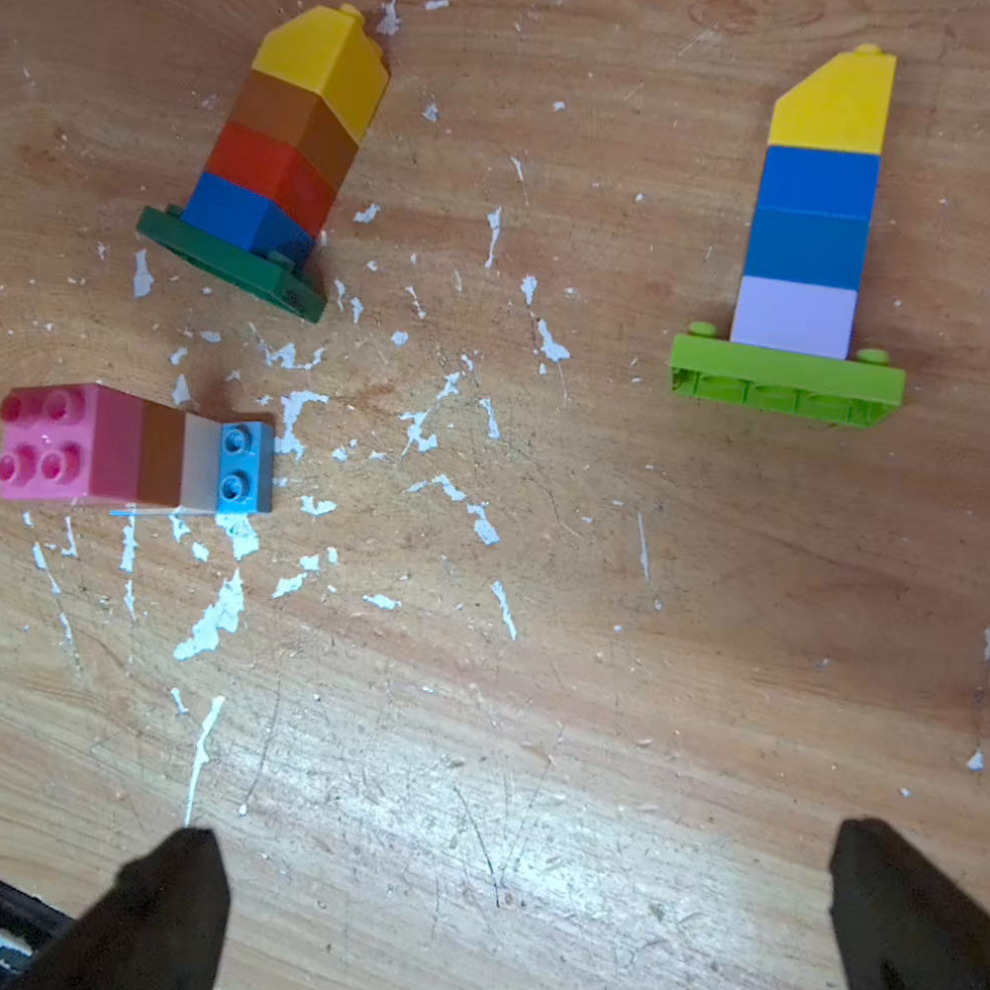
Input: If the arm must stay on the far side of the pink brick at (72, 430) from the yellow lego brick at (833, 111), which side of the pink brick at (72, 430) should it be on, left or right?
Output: Left.
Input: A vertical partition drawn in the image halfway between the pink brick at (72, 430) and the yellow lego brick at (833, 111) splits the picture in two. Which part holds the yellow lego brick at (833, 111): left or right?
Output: Right.
